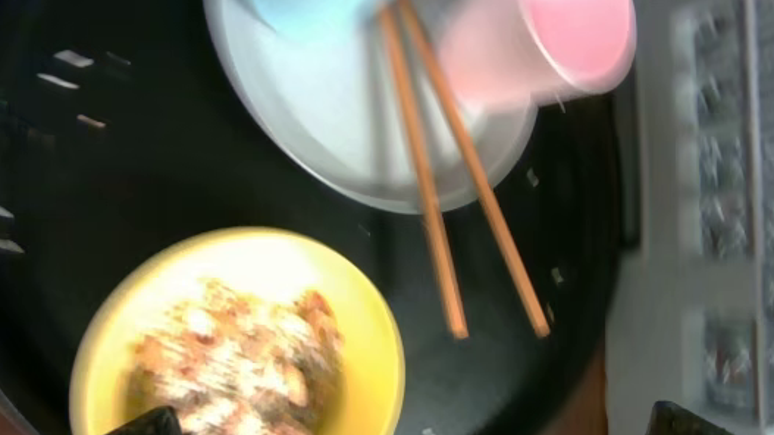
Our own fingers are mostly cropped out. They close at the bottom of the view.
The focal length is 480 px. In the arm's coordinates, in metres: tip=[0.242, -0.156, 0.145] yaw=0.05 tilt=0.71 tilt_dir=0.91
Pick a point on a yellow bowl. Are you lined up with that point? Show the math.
Yellow bowl: at (109, 349)
Spot straight below the gripper: (267, 349)
Error right in the image ≈ -0.061 m
Error up in the image ≈ 0.006 m
Image right, in the arm's axes = (cos(yaw), sin(yaw)) = (cos(0.05), sin(0.05)) = (0.999, 0.050)
Image up, in the arm's axes = (-sin(yaw), cos(yaw)) = (-0.050, 0.999)
Move = error right * image right + error up * image up = -0.061 * (0.999, 0.050) + 0.006 * (-0.050, 0.999) = (-0.061, 0.003) m
Goal = tip + move = (0.242, -0.156) + (-0.061, 0.003) = (0.181, -0.153) m
Distance to move = sqrt((-0.061)^2 + 0.003^2) = 0.061 m
Lined up (within 0.02 m)? 0.061 >= 0.02, so no
